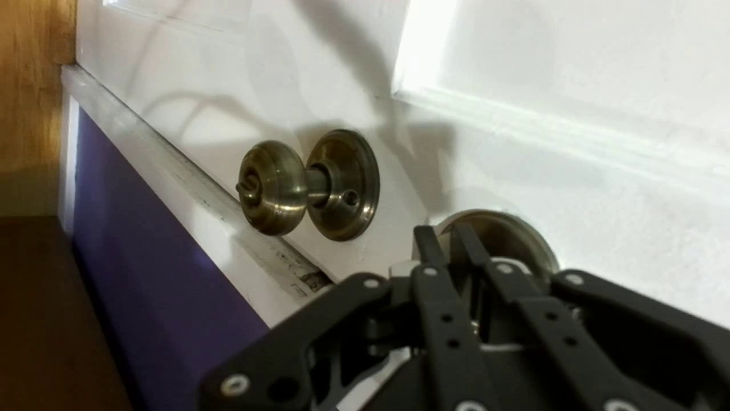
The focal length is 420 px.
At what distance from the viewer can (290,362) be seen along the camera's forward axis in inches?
3.55

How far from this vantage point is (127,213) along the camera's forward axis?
61.3 cm

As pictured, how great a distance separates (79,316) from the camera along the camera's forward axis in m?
0.70

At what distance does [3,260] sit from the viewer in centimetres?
78.0

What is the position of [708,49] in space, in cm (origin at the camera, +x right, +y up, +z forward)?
(11.5, 5.3, 14.2)

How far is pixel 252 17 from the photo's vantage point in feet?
1.11

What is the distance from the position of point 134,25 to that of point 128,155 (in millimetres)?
187

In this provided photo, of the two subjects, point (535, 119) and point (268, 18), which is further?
point (268, 18)

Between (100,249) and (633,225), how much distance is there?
81.9cm

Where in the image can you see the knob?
[274, 189]

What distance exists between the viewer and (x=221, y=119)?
0.38 m

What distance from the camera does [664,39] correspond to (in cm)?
15.1

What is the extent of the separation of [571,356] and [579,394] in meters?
0.01

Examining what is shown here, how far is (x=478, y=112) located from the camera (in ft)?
0.65

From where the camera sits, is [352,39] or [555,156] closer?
[555,156]

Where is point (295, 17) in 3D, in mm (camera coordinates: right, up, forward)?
(-51, 134, 294)

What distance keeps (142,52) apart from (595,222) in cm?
59.0

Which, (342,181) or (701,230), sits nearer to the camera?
(701,230)
